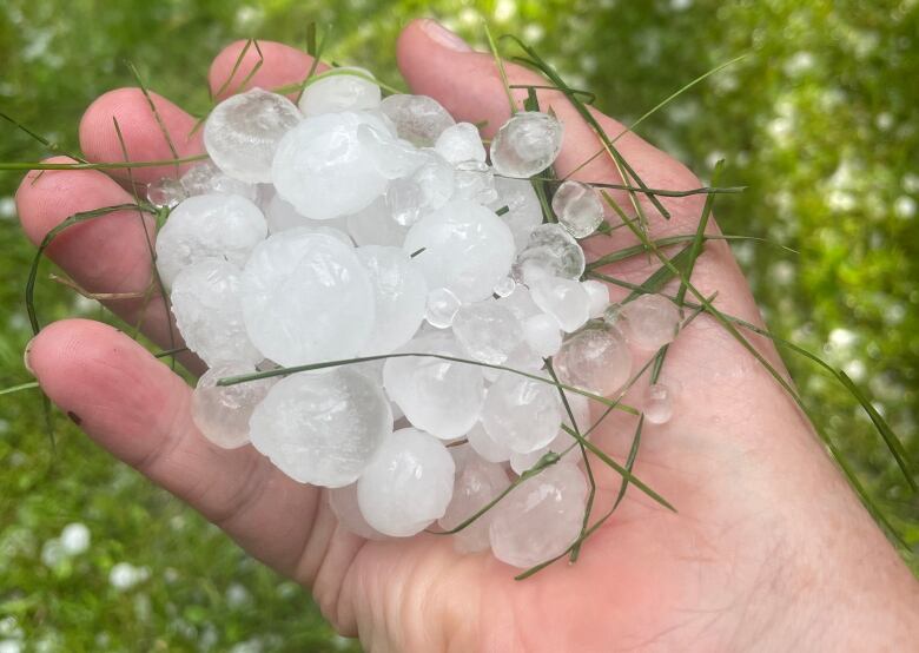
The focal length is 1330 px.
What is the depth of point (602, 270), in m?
0.251
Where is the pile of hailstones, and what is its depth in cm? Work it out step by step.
Position in the image: (394, 285)
Edges: (205, 125), (587, 488)
Size in the image = √((587 − 205)² + (488 − 125)²) = 527 px
Real size ≈ 9.1 cm
Distance from the camera = focal length × real size ÷ size in the image = 1330 × 9.1 ÷ 527 = 23.0 cm
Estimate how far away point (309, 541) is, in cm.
25.1
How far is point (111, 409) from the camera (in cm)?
22.7
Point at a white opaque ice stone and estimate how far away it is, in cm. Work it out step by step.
Position in the image: (322, 426)
Edges: (250, 437), (391, 414)
Size in the image = √((391 − 250)² + (437 − 414)²) = 143 px
Real size ≈ 2.4 cm
Distance from the camera = focal length × real size ÷ size in the image = 1330 × 2.4 ÷ 143 = 22.3 cm
